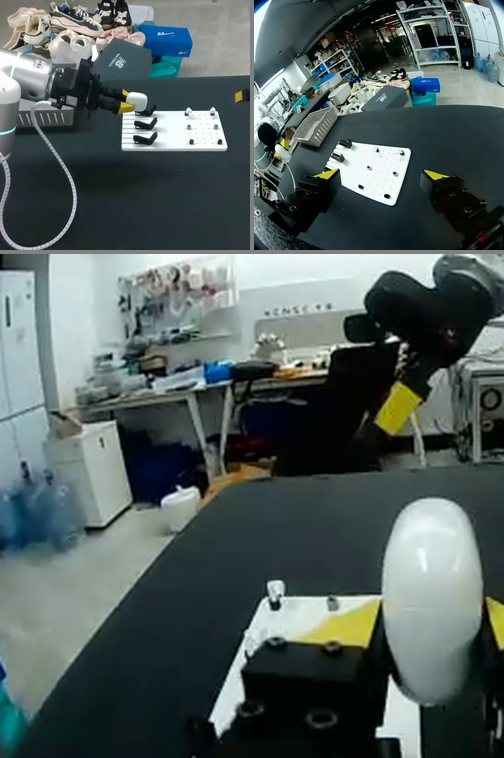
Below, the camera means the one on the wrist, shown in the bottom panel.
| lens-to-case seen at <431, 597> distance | 0.10 m |
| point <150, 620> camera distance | 0.47 m |
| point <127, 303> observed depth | 3.42 m |
